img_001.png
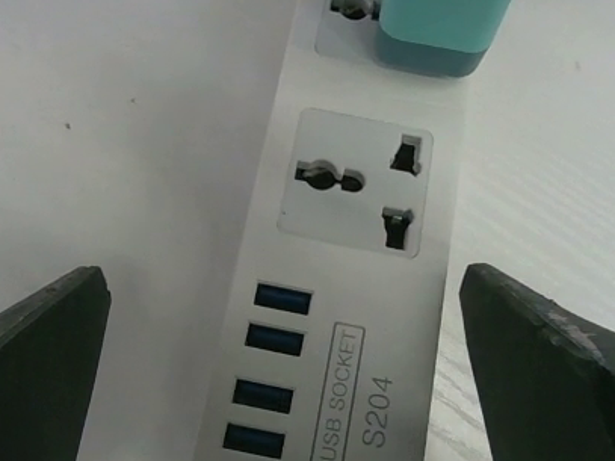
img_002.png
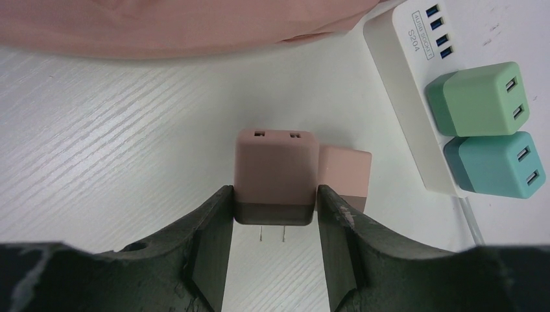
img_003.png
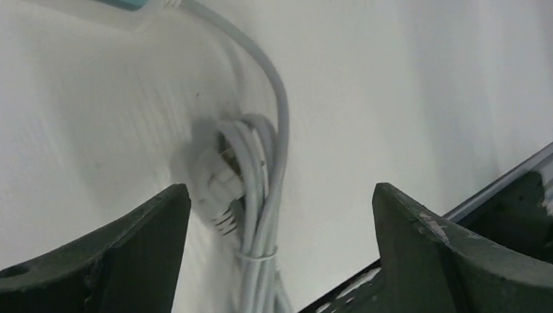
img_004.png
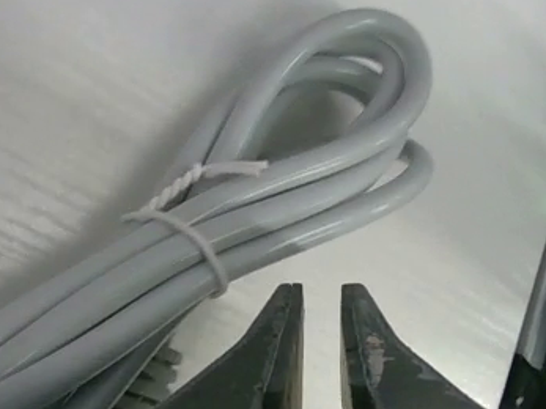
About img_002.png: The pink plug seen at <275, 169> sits 135 mm from the camera.
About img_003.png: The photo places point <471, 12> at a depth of 384 mm.
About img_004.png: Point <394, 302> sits 205 mm from the camera.
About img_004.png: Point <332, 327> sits 193 mm from the camera.
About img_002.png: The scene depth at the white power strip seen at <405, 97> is 212 mm.
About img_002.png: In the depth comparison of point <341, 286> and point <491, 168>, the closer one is point <341, 286>.
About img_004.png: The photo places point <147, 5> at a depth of 173 mm.
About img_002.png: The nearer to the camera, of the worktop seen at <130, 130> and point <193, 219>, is point <193, 219>.
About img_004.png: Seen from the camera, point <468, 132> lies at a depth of 227 mm.
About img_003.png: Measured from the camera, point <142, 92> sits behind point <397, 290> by 117 mm.
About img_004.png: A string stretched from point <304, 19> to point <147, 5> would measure 47 mm.
